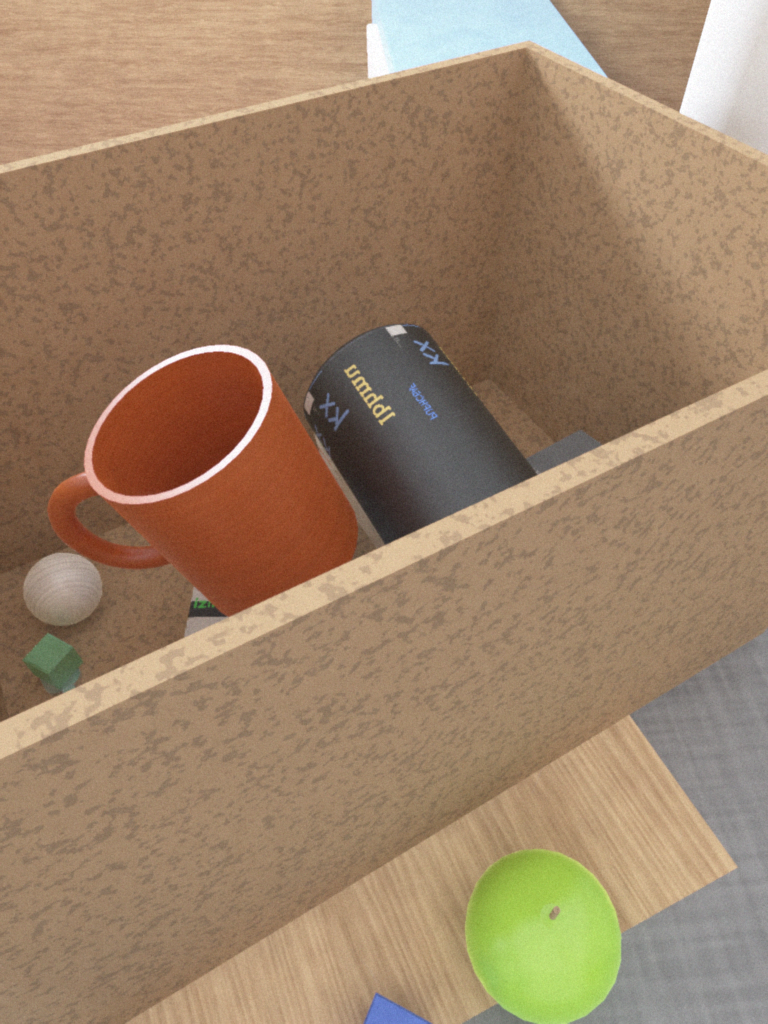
[request] Depth reading at the can at (408,431), in cm?
[reply] 30.9cm
[request] between the mug at (227,512) and the ball at (62,589) which is further from camera
[reply] the ball
[request] is the block at (53,660) closer than 90cm to the camera
[reply] yes
[request] I need to know which is nearer the camera, pixel (48,534) or pixel (246,791).
[reply] pixel (246,791)
[request] distance from the ball at (62,589) to the mug at (227,512), in cm?
[reply] 18.5cm
[request] what is distance of pixel (585,266) to the camera
In cm, please.
[reply] 40.3cm
